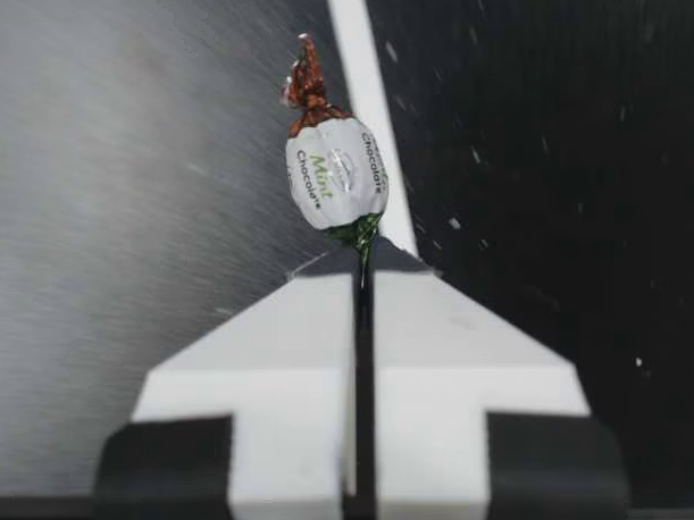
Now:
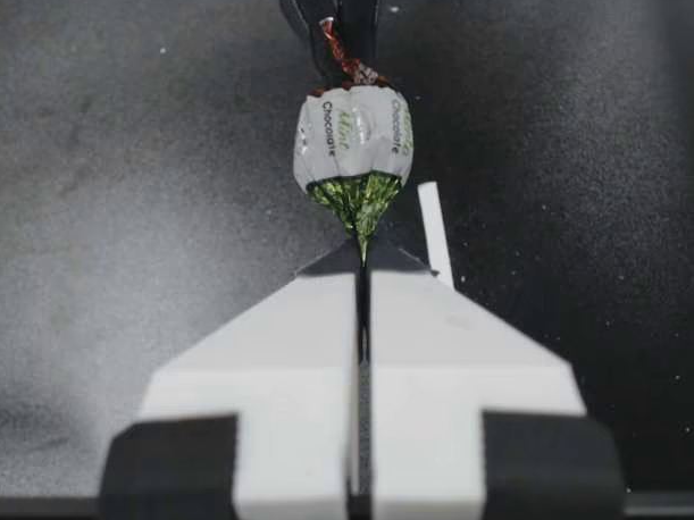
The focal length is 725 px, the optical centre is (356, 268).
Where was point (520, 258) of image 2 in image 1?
[492, 34]
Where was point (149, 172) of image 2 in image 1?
out of view
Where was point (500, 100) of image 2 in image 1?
out of view
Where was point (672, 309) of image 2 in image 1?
out of view
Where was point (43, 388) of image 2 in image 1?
out of view
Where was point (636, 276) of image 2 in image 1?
[667, 54]
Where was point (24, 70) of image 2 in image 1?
out of view
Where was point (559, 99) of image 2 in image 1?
out of view
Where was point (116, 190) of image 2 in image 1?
out of view
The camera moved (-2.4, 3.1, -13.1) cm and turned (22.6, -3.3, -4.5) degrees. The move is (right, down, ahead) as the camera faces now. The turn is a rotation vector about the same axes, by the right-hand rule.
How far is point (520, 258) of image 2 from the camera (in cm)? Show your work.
Same point in image 1: (492, 34)
Lens distortion: small
With the camera's turn undone = (492, 34) rotated by (-22.6, 3.3, 4.5) degrees = (536, 339)
Parallax in y = 339 − 258 = 81 px
Pixels from centre = 339 − 268 = 71 px
Depth = (focal length × move down − pixels from centre × move ahead) / parallax = (725 × 3.1 − 71 × (-13.1)) / 81 = (2247.5 − (-930.1)) / 81 = 3177.6 / 81 = 39.2 cm
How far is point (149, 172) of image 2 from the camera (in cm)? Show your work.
Same point in image 1: out of view, so can't triangulate
Depth by eye ≈ 44.9 cm
